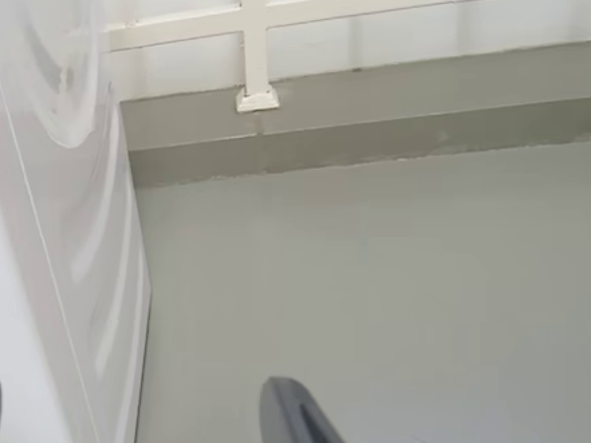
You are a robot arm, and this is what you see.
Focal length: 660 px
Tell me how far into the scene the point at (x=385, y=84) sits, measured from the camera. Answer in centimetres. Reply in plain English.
The camera sees the point at (x=385, y=84) at a depth of 119.0 centimetres.
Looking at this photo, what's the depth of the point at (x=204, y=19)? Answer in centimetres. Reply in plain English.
The point at (x=204, y=19) lies at roughly 101.7 centimetres from the camera.
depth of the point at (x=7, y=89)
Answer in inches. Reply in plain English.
Looking through the camera, the point at (x=7, y=89) is about 13.1 inches away.
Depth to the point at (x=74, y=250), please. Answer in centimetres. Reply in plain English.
Looking through the camera, the point at (x=74, y=250) is about 44.0 centimetres away.
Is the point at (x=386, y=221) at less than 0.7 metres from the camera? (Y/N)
N.
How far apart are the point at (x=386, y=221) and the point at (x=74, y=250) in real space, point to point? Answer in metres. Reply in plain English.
Between the point at (x=386, y=221) and the point at (x=74, y=250), the distance is 0.610 metres.
